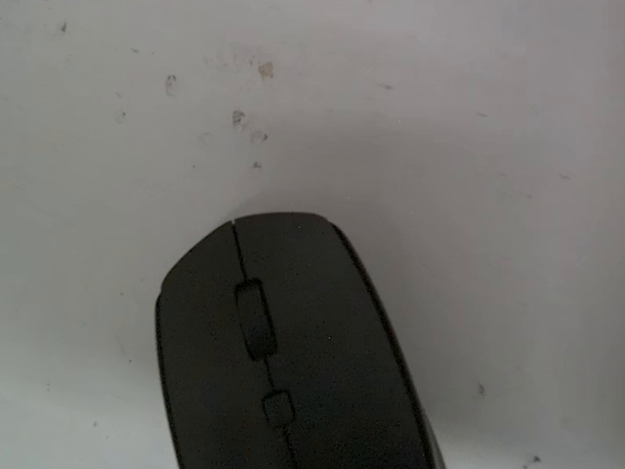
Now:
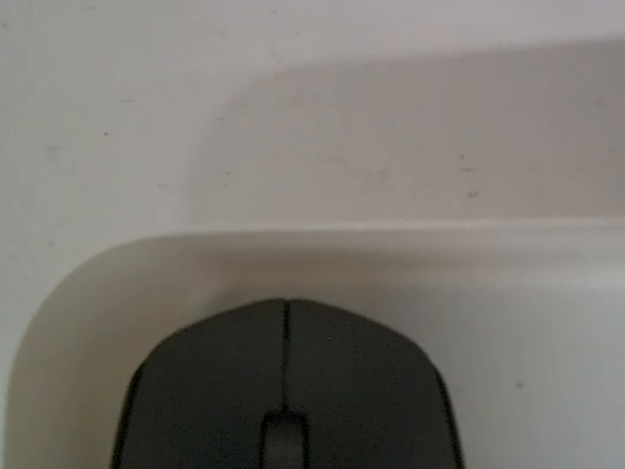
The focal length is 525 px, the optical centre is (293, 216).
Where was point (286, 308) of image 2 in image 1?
moved
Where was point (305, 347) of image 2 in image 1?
moved
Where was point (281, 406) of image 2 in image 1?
moved
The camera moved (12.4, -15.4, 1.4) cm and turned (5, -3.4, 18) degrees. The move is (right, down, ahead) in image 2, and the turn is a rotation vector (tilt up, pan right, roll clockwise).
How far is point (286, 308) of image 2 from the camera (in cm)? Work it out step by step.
Match in image 1: it moved, so can't triangulate
Depth ≈ 8.6 cm
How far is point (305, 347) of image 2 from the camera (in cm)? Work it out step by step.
Match in image 1: it moved, so can't triangulate
Depth ≈ 8.3 cm
